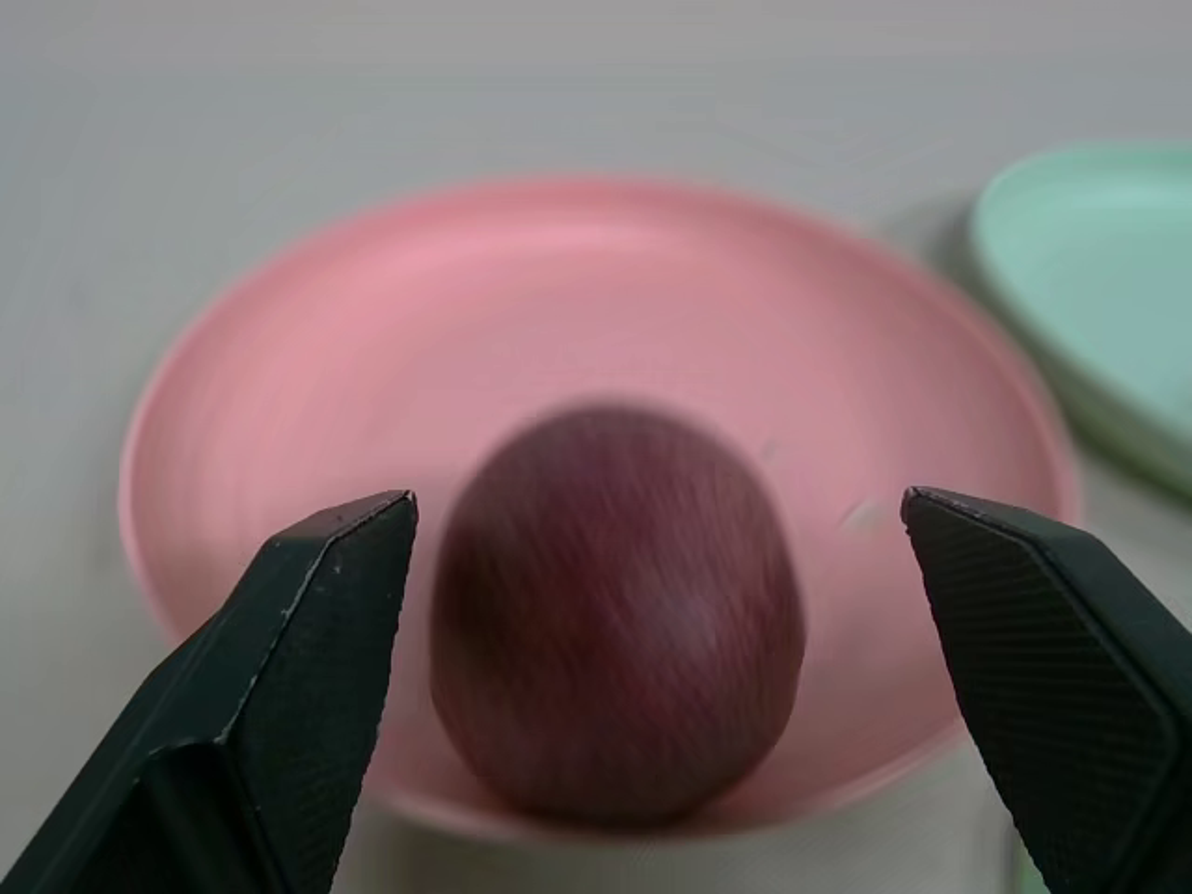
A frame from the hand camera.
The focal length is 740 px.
Input: What's the minimum gripper opening that fits around the reddish-pink ball?
Output: Just about 5.2 cm.
Input: Camera-to-reddish-pink ball range?
Output: The reddish-pink ball sits about 8.9 cm away.
